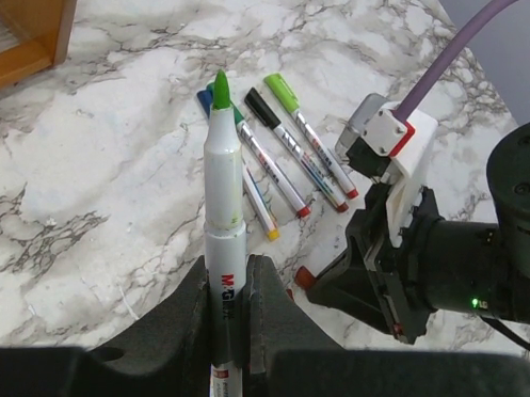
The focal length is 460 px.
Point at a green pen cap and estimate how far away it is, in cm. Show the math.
Position in the image: (275, 80)
Endpoints: (270, 74), (296, 110)
Size in the image = sqrt((296 - 270)^2 + (110 - 74)^2) = 44 px
True size: about 4.1 cm
Depth = focal length * true size / size in the image = 460 * 4.1 / 44 = 42.9 cm
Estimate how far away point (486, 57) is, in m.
0.66
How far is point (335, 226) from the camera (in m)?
0.43
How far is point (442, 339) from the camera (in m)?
0.44
